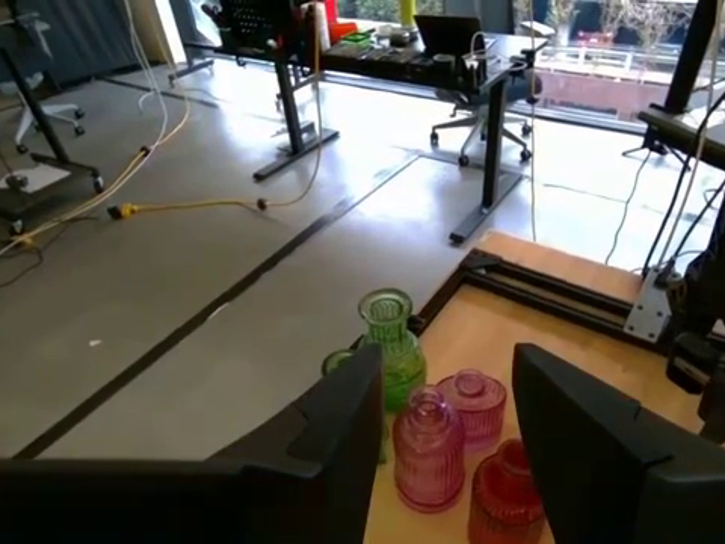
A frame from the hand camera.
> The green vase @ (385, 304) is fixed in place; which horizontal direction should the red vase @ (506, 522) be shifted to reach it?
left
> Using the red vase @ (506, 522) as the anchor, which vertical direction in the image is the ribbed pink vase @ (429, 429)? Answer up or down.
up
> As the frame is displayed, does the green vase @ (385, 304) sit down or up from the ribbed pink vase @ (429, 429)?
up
